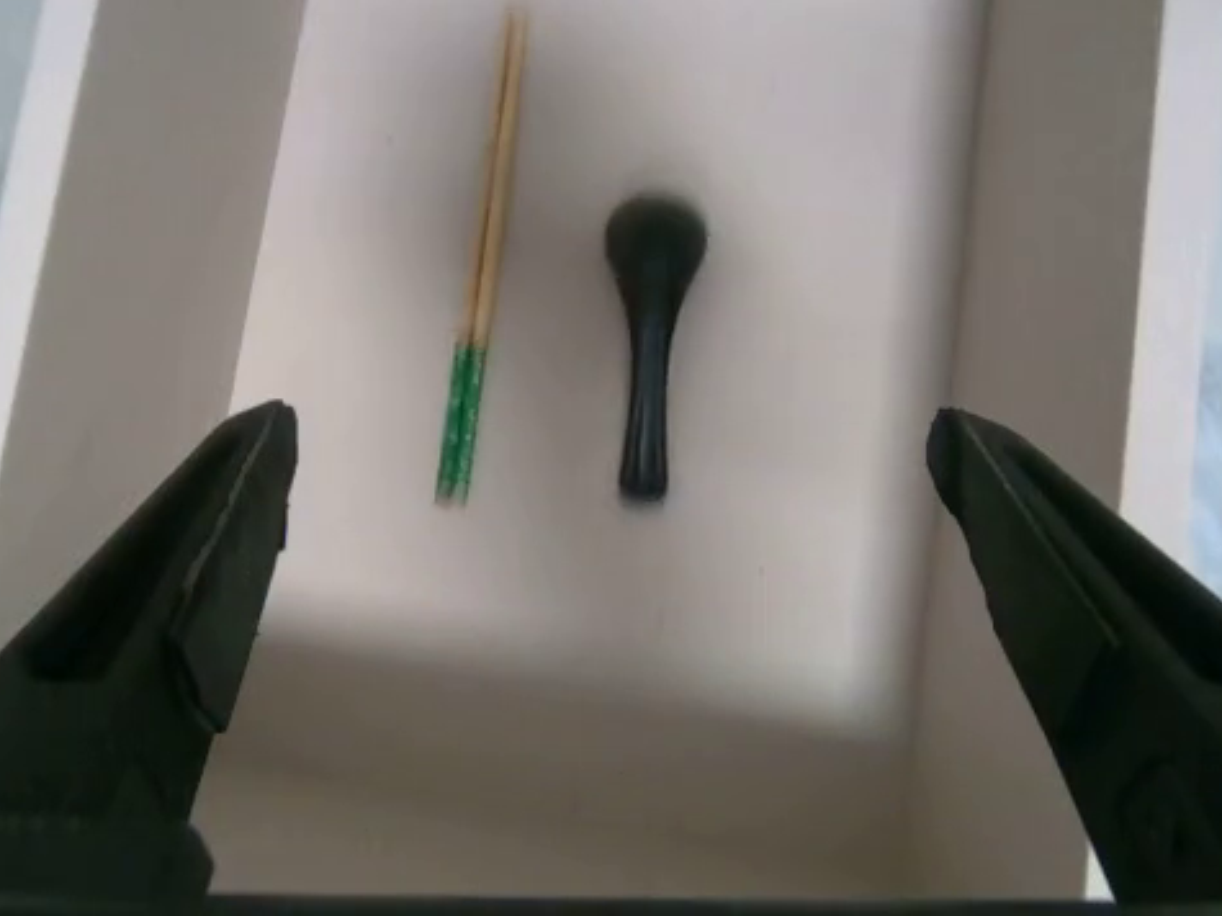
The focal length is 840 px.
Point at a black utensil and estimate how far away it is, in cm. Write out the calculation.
Location: (654, 225)
Opposite edges: (656, 196), (656, 500)
Size in the image = 500 - 196 = 304 px
Actual size ≈ 14.5 cm
Depth = focal length × actual size / size in the image = 840 × 14.5 / 304 = 40.1 cm
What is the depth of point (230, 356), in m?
0.399
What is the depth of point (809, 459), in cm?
38.8
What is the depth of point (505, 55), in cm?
41.4
